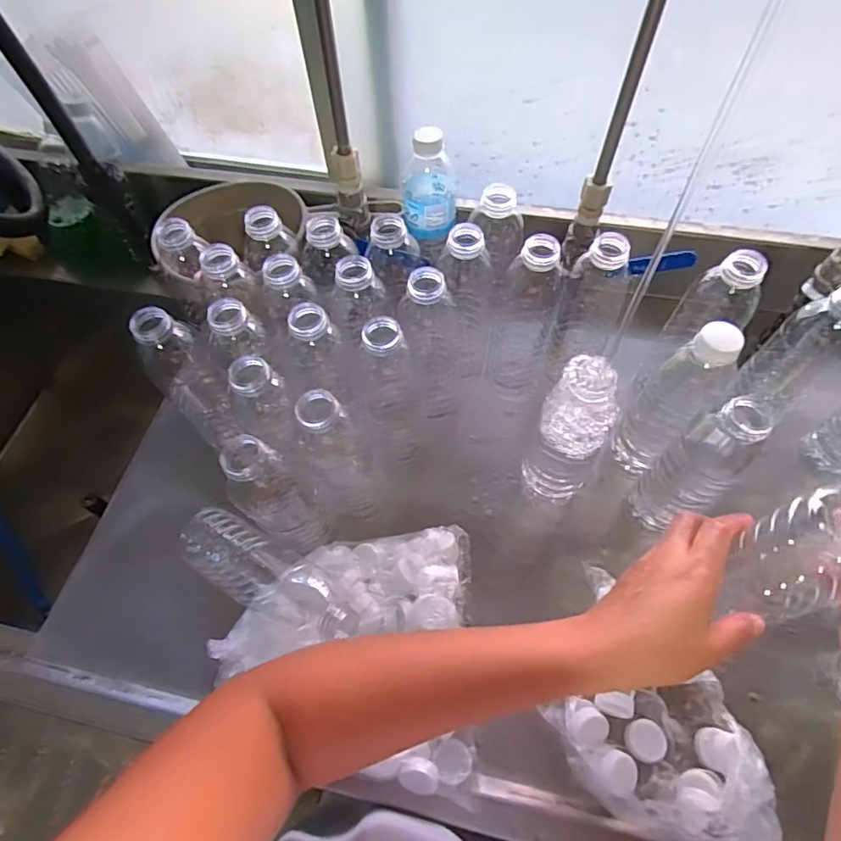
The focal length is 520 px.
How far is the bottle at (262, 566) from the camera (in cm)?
47.4
